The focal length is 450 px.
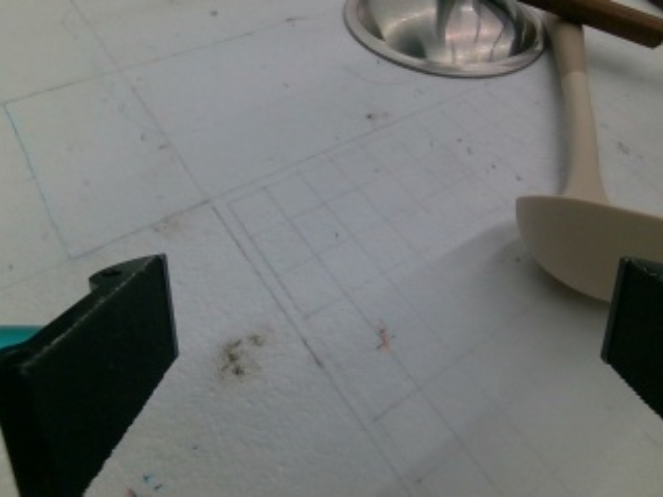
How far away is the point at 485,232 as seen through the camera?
21.1 cm

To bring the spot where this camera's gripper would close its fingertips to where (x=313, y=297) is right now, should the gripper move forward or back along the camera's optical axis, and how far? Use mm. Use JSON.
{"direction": "forward", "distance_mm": 75}

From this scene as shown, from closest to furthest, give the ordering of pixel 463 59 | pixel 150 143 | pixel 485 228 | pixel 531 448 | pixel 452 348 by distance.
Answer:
pixel 531 448 → pixel 452 348 → pixel 485 228 → pixel 150 143 → pixel 463 59

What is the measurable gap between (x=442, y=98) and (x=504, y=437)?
0.197 m

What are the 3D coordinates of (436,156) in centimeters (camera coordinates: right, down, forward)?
(5.7, -5.0, 24.2)

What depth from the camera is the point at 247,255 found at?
0.654 feet

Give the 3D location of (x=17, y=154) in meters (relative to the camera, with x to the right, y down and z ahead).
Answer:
(-0.159, -0.048, 0.231)

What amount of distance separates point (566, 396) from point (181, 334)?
5.86 inches

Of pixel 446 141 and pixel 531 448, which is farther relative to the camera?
pixel 446 141

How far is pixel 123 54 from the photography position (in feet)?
0.939

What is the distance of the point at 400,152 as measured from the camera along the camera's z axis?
24.3cm

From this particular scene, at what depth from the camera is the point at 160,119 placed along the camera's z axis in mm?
251

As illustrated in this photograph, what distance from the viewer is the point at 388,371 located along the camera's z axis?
6.70 inches

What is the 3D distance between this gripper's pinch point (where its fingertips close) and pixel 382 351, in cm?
7.0

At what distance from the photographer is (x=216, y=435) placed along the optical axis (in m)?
0.155

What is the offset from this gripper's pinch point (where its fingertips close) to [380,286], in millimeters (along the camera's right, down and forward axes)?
(8, 9, 79)

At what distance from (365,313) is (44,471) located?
0.136 metres

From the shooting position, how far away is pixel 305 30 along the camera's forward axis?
1.028ft

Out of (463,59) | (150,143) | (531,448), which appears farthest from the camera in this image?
(463,59)

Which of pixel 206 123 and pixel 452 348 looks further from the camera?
pixel 206 123

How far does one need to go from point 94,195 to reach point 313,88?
0.137m

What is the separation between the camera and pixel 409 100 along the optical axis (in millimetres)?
270

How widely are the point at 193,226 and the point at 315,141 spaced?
0.082 m

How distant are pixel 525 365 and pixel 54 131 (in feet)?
0.843

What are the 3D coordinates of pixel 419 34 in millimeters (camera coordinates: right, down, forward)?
(61, -147, 306)

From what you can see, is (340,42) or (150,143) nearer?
(150,143)

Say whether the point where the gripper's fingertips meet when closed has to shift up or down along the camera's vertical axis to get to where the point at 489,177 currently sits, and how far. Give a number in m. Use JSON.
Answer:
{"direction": "up", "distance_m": 0.045}
